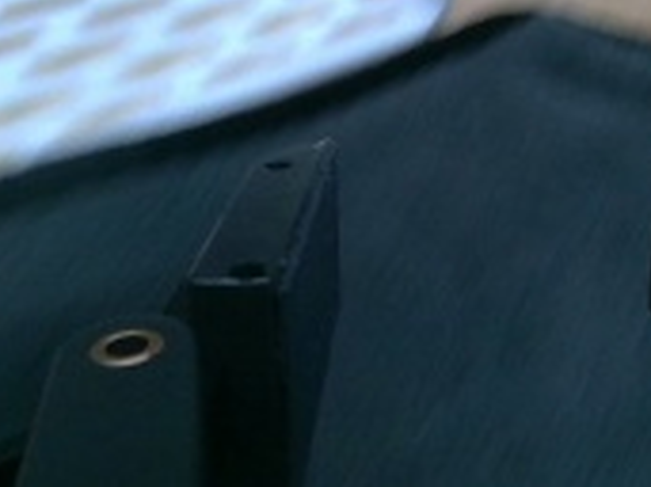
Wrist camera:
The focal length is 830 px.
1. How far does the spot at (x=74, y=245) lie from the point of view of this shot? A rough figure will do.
Around 6 inches.
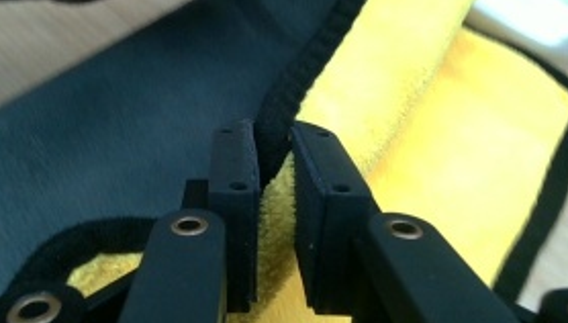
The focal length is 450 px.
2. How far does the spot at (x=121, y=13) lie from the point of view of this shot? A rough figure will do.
Around 9 inches.
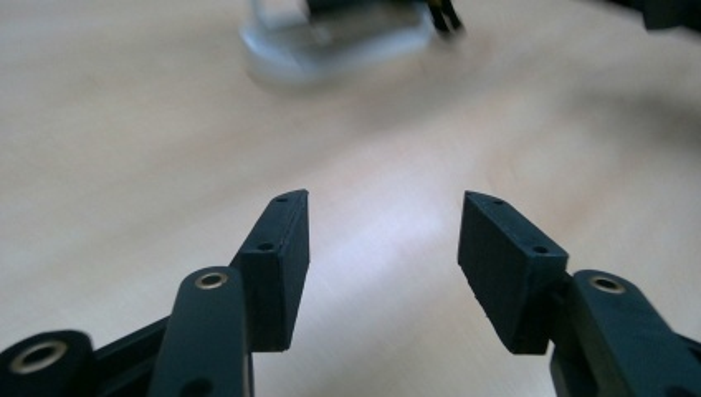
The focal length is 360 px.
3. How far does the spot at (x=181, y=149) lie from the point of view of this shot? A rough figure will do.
Around 8 inches.
